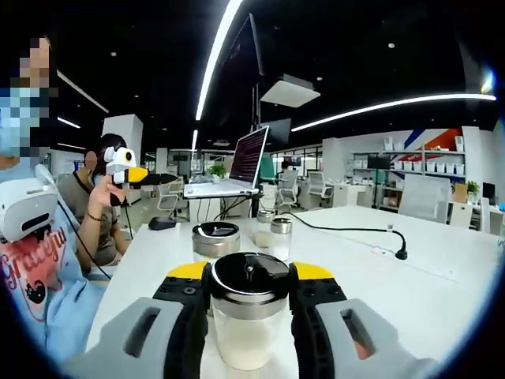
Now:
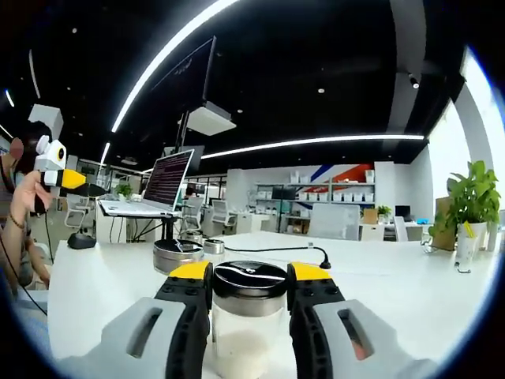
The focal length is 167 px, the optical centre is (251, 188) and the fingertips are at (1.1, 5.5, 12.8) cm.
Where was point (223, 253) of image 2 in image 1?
[290, 232]
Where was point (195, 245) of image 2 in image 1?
[232, 228]
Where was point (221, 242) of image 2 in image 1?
[288, 221]
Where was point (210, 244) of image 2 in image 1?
[277, 224]
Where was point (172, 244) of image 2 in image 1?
[213, 228]
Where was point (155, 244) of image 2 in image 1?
[200, 227]
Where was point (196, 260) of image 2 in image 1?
[229, 245]
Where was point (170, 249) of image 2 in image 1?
[208, 232]
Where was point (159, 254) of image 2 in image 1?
[196, 239]
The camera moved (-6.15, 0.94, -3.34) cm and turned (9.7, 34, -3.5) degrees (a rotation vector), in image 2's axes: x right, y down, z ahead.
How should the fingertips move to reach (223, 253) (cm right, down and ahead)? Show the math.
In image 1: (290, 232)
Lens distortion: too large to triangulate
Estimated depth ≈ 33.4 cm
Right of the camera ≈ -5.8 cm
Down from the camera ≈ 13.7 cm
Offset = (right, down, depth) - fingertips = (-5.8, 13.7, 33.4) - (1.1, 5.5, 12.8) = (-6.9, 8.2, 20.6) cm
Would closing now pinch that exact spot? no
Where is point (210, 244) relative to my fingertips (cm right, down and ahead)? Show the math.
In image 1: (277, 224)
Lens distortion: too large to triangulate
Estimated depth ≈ 32.4 cm
Right of the camera ≈ -8.4 cm
Down from the camera ≈ 11.5 cm
Offset = (right, down, depth) - fingertips = (-8.4, 11.5, 32.4) - (1.1, 5.5, 12.8) = (-9.5, 6.0, 19.6) cm
Would closing now pinch that exact spot? no
